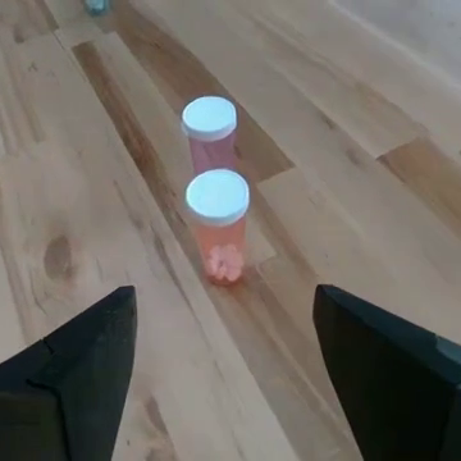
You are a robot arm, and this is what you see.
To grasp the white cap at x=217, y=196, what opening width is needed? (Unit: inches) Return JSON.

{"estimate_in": 1.0}

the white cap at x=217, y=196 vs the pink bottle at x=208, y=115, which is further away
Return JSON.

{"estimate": "pink bottle"}

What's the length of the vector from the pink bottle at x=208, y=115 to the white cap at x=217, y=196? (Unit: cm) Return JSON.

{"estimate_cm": 5.2}

